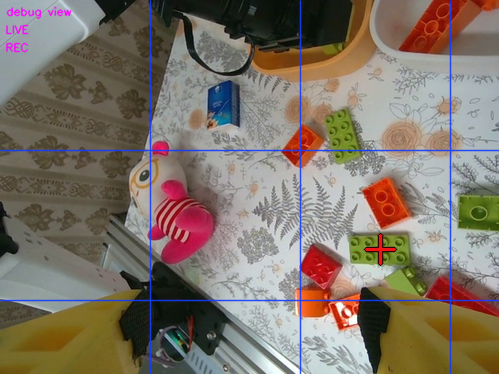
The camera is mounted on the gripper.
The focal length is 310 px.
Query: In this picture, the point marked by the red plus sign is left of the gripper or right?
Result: Pretty sure it's right.
